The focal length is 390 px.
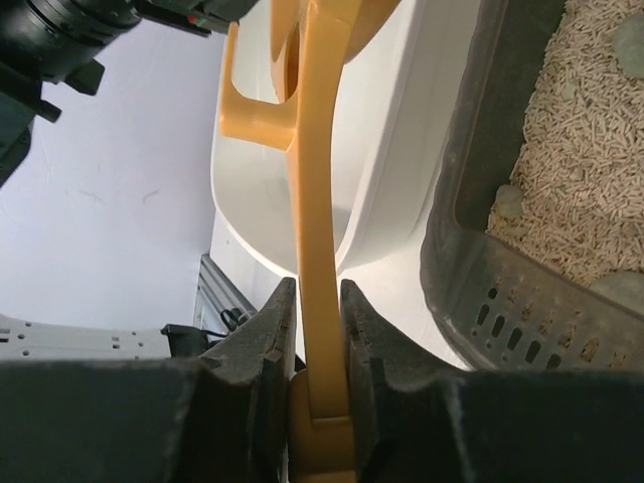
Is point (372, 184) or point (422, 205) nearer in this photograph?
point (372, 184)

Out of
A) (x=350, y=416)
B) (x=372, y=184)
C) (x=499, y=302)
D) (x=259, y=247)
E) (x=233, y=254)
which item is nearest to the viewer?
(x=350, y=416)

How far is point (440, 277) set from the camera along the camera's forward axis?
0.22 meters

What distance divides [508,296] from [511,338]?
0.068 feet

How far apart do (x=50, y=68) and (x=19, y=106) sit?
30 mm

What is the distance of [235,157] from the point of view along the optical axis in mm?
524

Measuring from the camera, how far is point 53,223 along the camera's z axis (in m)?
0.67

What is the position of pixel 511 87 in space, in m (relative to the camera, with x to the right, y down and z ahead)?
(0.107, -0.089, 0.224)

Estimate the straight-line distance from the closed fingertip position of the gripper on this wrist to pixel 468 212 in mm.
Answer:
121

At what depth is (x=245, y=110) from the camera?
113 mm

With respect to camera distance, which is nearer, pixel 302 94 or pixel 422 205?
pixel 302 94

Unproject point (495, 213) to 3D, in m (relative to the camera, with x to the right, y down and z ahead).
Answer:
(0.109, -0.018, 0.251)

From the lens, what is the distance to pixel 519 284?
0.20 m

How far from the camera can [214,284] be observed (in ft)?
2.50

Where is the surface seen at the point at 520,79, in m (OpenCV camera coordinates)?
(0.114, -0.094, 0.227)

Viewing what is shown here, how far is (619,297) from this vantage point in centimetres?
19.2

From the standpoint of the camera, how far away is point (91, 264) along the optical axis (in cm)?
72.7

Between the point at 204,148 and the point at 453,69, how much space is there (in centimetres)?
58.7

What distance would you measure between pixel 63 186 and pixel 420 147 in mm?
636

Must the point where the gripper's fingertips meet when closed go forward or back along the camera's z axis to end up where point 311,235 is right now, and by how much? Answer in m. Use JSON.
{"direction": "back", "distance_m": 0.044}

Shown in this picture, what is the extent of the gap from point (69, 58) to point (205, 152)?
21.63 inches

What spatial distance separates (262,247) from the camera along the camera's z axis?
409 millimetres

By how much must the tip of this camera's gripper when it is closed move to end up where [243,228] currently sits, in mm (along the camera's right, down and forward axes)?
(-92, -31, 300)

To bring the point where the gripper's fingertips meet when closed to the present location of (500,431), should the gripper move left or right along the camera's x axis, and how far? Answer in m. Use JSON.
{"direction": "right", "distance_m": 0.017}

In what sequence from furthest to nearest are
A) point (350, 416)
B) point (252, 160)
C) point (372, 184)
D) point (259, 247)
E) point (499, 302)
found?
point (252, 160) → point (259, 247) → point (372, 184) → point (499, 302) → point (350, 416)

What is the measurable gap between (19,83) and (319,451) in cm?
26.0

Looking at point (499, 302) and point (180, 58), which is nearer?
point (499, 302)
